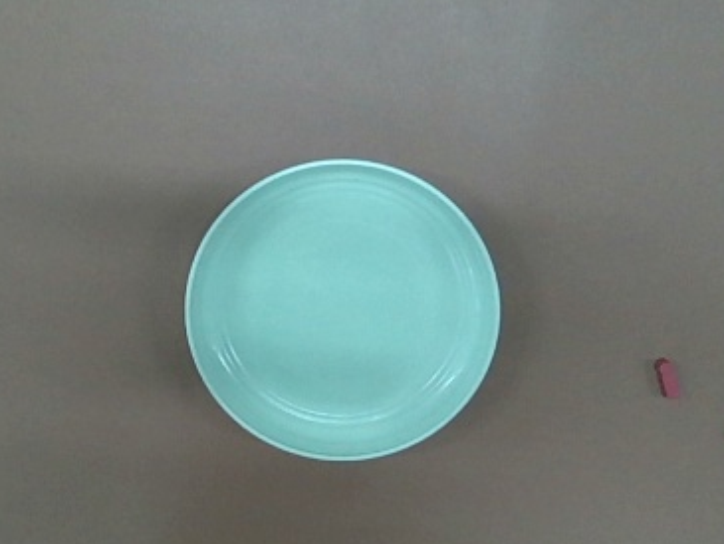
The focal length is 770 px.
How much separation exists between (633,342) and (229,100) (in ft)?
1.007

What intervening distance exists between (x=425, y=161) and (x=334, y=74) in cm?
7.8

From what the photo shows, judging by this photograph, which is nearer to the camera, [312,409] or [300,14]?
[300,14]

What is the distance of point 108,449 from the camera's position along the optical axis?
0.527 metres

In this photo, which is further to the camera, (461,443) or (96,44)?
(461,443)

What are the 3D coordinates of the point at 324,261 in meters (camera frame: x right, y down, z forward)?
(-0.025, -0.007, 0.494)

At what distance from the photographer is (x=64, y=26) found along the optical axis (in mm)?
460

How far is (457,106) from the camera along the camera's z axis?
48.2 centimetres

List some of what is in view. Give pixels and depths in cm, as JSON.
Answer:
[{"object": "green plate", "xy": [344, 310], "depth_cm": 50.3}]

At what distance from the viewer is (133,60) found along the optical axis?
18.38 inches

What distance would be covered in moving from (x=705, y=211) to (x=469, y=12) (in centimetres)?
19.5

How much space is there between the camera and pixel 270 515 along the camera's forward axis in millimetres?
543

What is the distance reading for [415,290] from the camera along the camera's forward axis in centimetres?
50.1

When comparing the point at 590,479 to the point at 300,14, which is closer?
the point at 300,14

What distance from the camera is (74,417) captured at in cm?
52.0

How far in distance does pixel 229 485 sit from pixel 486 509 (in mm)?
185

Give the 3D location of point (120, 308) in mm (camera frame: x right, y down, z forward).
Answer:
(-162, 25, 503)

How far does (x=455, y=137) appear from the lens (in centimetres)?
48.7
